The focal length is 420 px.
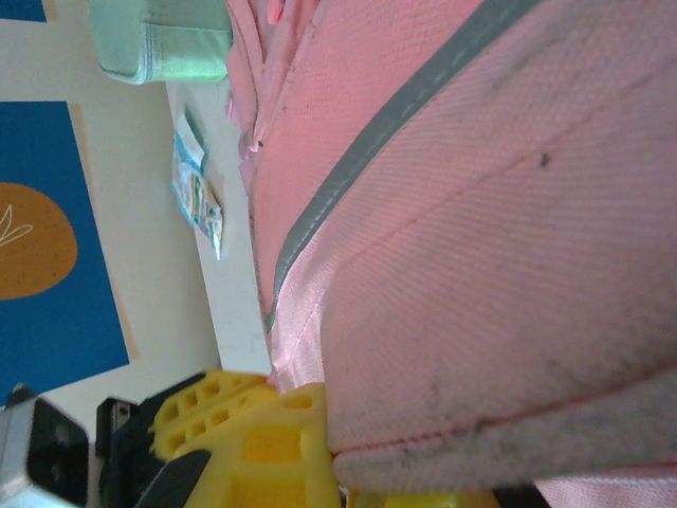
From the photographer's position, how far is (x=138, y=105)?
0.65 metres

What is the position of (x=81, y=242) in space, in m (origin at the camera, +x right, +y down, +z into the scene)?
(-0.383, -0.017, 0.620)

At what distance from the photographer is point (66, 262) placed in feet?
2.00

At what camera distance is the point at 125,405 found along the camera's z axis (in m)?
0.25

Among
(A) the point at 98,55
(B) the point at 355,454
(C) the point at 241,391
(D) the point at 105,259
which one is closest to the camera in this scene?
(B) the point at 355,454

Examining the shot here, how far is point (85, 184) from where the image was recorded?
618 mm

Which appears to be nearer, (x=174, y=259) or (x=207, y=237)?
(x=207, y=237)

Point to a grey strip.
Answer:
(349, 169)

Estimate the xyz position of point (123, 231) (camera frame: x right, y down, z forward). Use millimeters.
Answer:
(-337, -36, 653)

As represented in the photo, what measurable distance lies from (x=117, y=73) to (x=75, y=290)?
13.26 inches

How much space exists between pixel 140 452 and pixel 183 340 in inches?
20.91

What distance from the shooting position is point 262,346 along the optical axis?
1.736 feet

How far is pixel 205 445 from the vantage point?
6.5 centimetres

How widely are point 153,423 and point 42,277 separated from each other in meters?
0.50

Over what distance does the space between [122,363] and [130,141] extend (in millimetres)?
354

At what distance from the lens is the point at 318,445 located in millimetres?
66

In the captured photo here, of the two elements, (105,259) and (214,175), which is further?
(105,259)

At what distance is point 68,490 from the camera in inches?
7.13
